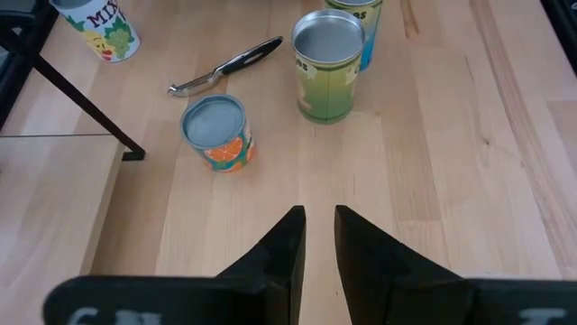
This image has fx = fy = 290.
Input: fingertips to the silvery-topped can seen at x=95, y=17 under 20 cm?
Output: No.
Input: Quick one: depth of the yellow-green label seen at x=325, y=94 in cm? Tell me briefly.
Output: Around 29.1 cm.
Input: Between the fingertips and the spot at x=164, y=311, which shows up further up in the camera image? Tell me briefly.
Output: In the camera image, the fingertips appear further up.
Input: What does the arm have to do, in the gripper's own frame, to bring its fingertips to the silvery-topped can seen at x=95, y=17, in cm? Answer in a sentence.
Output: The hand-frame displacement from the fingertips to the silvery-topped can seen at x=95, y=17 is 24.7 cm to the left, 10.4 cm up and 28.9 cm forward.
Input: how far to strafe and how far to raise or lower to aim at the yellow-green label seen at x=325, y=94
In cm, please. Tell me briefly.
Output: Roughly 2.4 cm to the right and 2.3 cm up.
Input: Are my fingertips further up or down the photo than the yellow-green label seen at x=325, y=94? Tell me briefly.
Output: The fingertips are further down in the photo.
